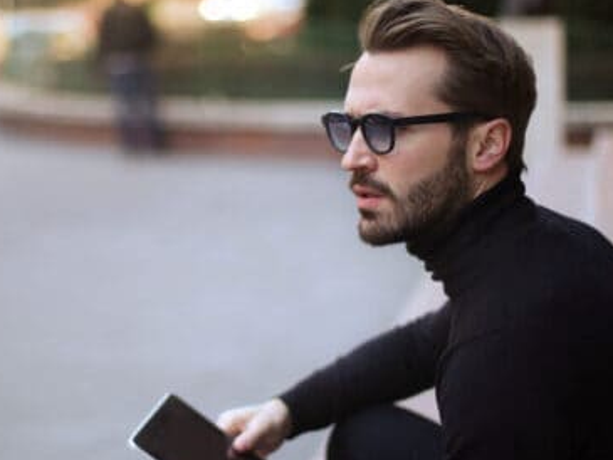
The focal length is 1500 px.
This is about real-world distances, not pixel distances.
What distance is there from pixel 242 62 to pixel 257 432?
13183 mm

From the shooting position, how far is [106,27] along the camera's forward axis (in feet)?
51.0

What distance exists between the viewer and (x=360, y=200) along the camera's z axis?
2.60 m

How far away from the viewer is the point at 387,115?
2.45m

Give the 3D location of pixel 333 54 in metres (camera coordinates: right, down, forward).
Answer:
(0.28, -1.85, 15.86)

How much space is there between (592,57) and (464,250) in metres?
12.6

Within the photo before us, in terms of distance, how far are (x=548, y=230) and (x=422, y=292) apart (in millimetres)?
3917

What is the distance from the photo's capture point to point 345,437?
125 inches

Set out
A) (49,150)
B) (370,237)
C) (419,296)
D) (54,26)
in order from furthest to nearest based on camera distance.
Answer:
(54,26), (49,150), (419,296), (370,237)

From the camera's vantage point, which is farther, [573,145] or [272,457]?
[573,145]

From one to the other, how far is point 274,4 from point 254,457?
748 inches

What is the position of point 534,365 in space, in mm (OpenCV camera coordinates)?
(323, 191, 2142)

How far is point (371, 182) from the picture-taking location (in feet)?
8.32

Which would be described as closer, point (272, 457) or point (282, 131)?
point (272, 457)

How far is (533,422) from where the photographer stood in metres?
2.12

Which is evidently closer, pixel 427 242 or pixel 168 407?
pixel 427 242

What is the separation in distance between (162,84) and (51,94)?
2657 millimetres

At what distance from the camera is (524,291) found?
2231 mm

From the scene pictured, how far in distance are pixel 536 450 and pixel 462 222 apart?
453mm

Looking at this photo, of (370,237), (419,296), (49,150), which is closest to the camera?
(370,237)

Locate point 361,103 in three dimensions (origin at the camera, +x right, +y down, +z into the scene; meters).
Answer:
(0.09, -0.21, 2.50)

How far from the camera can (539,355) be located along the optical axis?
84.7 inches

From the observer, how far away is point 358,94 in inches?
98.6
